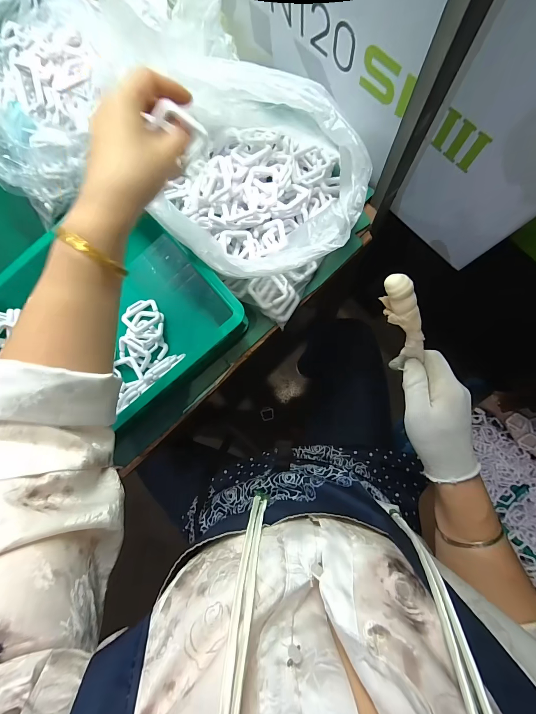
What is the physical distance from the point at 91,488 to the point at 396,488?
469mm

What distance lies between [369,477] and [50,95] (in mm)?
717

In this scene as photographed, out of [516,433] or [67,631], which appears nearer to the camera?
[67,631]

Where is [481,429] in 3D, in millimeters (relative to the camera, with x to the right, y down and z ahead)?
(732, 249, 1013)

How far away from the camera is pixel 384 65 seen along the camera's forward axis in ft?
0.979

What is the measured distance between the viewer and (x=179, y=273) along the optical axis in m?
0.462

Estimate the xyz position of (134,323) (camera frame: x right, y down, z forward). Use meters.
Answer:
(-0.199, -0.049, 0.439)

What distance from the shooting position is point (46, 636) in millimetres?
161

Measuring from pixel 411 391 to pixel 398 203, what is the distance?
28.6 cm

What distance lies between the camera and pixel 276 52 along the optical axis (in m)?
0.398

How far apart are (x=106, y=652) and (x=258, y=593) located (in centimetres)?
9.4

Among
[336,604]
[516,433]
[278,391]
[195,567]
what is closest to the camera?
[336,604]

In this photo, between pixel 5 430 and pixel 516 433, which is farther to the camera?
pixel 516 433

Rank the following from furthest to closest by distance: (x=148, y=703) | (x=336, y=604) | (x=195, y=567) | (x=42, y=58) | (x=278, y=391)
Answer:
(x=278, y=391)
(x=42, y=58)
(x=195, y=567)
(x=336, y=604)
(x=148, y=703)

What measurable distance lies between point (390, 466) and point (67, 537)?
0.499m

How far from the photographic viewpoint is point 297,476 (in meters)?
0.369

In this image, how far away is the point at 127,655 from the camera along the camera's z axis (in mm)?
174

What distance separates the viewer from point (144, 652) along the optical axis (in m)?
0.177

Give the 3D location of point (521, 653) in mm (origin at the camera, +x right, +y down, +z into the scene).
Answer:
(162, 190, 189)

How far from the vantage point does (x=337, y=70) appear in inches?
13.46

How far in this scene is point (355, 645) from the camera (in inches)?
6.85

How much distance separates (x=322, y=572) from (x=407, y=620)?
5.8cm
